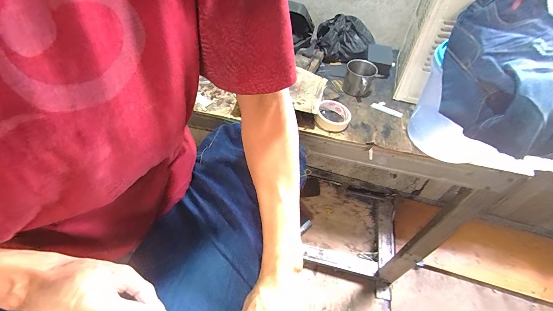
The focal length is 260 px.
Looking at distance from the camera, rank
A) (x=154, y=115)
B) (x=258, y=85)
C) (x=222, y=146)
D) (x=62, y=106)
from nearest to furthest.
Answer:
(x=62, y=106)
(x=154, y=115)
(x=258, y=85)
(x=222, y=146)

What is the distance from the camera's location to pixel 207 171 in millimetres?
479

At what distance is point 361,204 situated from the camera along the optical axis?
1.42 meters

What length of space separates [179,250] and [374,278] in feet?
3.54

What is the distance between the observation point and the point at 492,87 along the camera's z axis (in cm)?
40.3

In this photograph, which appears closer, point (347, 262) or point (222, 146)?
point (222, 146)

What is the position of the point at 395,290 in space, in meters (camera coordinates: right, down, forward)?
(0.545, 0.619, 1.171)

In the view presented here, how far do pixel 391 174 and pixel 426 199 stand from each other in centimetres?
27.2

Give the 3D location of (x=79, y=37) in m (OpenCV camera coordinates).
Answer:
(-0.132, -0.079, 0.172)

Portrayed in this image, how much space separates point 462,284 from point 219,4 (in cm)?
153.0

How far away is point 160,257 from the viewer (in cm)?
37.5

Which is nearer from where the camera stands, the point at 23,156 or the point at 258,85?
the point at 23,156

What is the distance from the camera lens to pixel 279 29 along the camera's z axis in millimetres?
264

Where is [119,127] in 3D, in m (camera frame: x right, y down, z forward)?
(-0.145, -0.026, 0.235)

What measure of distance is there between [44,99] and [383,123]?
25.99 inches

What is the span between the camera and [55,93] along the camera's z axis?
7.19 inches

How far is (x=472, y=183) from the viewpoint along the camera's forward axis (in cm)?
62.4

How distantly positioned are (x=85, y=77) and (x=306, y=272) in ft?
4.00

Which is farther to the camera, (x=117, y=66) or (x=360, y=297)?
(x=360, y=297)

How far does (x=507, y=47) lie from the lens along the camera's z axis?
42.2cm

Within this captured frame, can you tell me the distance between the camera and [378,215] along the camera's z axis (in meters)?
1.36

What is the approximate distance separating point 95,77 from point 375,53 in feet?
2.67

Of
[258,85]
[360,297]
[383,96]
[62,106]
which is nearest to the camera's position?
[62,106]
